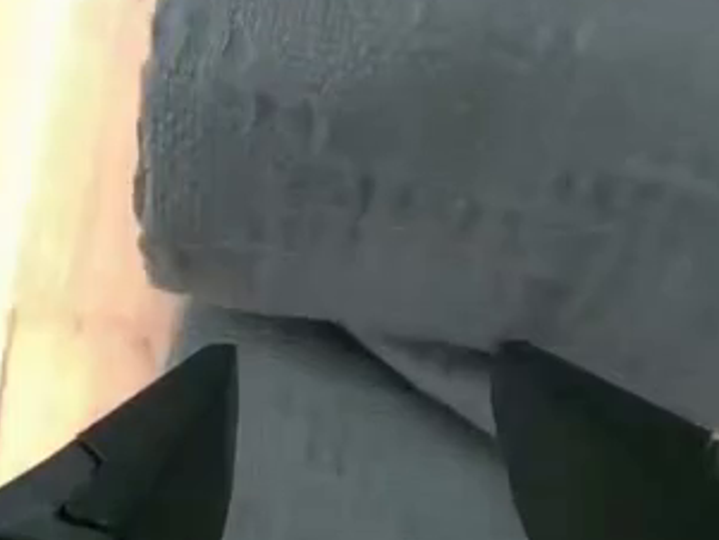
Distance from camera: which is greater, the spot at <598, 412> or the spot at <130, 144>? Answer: spot at <130, 144>
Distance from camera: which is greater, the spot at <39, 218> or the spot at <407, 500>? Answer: spot at <39, 218>
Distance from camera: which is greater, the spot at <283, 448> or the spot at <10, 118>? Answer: spot at <10, 118>
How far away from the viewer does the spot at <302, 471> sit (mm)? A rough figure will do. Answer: 167
